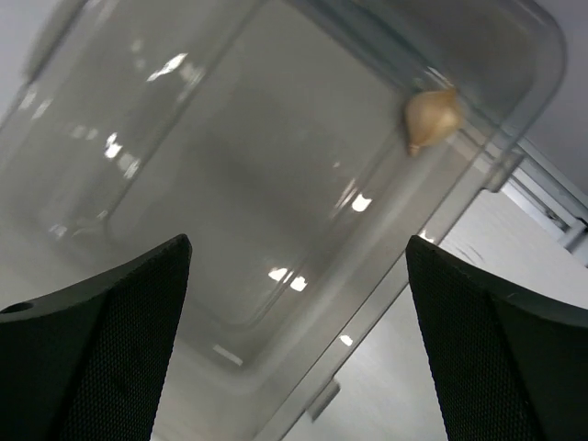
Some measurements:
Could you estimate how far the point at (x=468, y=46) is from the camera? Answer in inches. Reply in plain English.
The point at (x=468, y=46) sits 11.2 inches from the camera.
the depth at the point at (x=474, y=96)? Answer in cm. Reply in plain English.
The point at (x=474, y=96) lies at roughly 30.5 centimeters from the camera.
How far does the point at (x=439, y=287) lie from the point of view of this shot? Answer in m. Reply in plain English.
Relative to the camera, the point at (x=439, y=287) sits at a depth of 0.111 meters.
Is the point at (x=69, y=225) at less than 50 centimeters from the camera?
yep
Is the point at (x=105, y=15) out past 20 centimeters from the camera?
yep
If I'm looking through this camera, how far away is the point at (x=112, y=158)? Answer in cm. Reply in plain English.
The estimated depth of the point at (x=112, y=158) from the camera is 33.4 centimeters.
